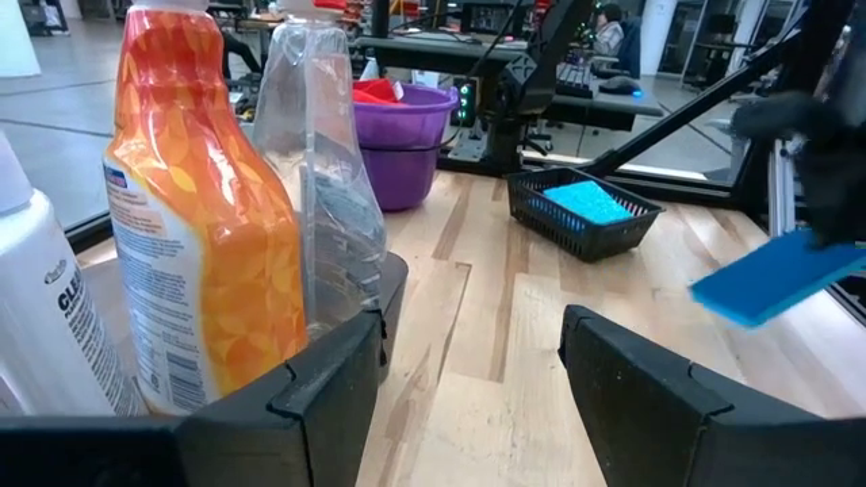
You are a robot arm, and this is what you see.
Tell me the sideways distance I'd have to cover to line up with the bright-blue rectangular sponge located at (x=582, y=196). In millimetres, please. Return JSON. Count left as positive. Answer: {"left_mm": -161}
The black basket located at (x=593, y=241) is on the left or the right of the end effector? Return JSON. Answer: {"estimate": "right"}
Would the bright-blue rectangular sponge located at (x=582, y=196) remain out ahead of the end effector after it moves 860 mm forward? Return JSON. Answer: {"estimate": false}
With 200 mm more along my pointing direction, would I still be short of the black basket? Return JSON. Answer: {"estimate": true}
